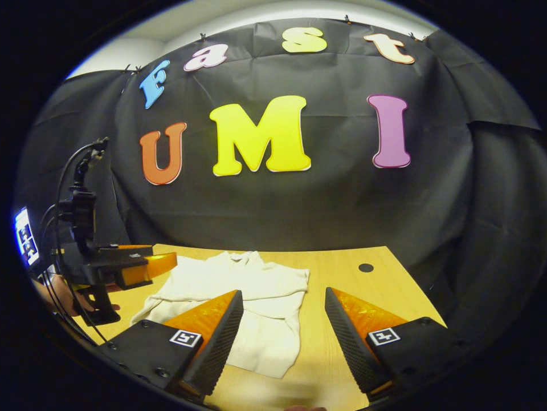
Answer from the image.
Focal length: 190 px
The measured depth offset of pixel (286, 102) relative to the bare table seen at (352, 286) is 7.2 cm.
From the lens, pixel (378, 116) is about 47.8 cm away.
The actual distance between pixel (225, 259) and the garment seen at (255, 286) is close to 21.8 cm.
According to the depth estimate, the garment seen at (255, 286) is 51.6 cm from the camera.
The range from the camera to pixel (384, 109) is 46.4 cm.
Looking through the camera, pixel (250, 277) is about 56.3 cm away.
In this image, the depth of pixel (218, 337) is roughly 7.4 cm.
